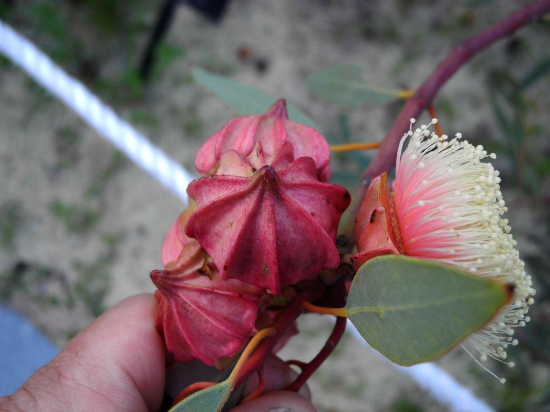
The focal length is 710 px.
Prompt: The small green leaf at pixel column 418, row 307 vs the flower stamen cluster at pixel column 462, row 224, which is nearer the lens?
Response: The small green leaf

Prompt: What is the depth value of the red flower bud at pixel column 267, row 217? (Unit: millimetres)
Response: 160 mm

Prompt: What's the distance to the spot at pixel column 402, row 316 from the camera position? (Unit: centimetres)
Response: 14.7 cm

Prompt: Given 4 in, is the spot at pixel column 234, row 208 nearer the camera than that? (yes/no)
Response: No

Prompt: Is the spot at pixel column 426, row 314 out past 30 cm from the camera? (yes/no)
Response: No

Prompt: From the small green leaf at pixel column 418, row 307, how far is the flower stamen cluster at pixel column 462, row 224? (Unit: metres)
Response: 0.038 m

